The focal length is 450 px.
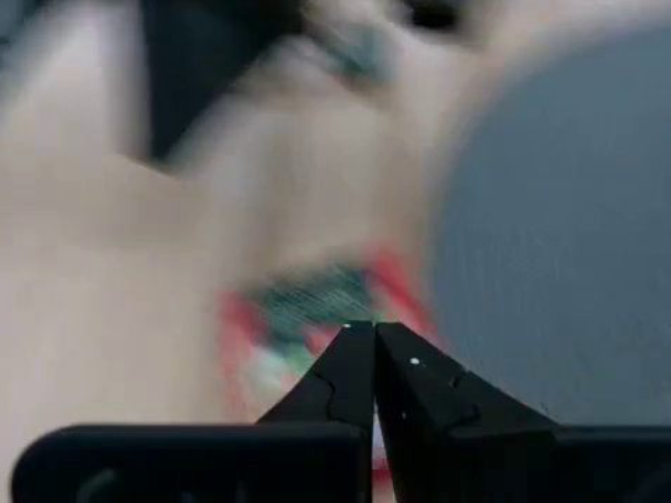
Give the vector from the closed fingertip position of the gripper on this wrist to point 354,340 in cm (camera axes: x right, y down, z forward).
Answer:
(-0.5, -0.2, -1.9)

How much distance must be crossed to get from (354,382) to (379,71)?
0.713 feet

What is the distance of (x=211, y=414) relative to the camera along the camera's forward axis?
14.6 centimetres

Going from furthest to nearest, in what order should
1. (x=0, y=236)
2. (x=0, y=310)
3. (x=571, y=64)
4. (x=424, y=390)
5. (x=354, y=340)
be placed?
(x=571, y=64), (x=0, y=236), (x=0, y=310), (x=354, y=340), (x=424, y=390)

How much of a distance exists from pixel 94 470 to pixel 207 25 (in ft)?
0.486

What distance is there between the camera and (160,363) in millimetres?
158

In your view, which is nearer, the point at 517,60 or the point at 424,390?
the point at 424,390

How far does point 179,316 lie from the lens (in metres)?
0.169

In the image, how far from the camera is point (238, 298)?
0.172 metres

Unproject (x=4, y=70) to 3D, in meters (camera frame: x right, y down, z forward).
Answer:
(-0.211, -0.116, 0.283)

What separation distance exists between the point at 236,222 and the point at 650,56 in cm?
23.0

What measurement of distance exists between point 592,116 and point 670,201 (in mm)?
56

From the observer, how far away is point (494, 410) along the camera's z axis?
63 millimetres

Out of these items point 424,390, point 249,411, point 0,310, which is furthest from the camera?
point 0,310

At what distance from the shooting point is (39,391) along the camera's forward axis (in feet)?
0.509

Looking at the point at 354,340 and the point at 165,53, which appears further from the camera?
the point at 165,53

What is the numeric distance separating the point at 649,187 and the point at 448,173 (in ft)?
0.265

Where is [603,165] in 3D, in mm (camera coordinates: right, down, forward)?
(115, -37, 197)

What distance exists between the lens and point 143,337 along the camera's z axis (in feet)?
0.540

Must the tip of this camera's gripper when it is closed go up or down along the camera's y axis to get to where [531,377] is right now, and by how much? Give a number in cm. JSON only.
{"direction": "down", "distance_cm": 2.1}

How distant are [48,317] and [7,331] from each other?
16 mm

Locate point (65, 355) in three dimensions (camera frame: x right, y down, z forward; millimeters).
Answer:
(-99, 38, 163)

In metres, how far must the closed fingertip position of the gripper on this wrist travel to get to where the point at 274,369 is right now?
0.057

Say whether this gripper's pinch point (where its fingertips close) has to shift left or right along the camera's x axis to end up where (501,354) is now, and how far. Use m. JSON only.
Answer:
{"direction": "right", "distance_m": 0.046}

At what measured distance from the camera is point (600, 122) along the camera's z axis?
0.213 metres

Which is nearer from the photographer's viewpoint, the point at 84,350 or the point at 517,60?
the point at 84,350

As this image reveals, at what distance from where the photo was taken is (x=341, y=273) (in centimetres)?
17.5
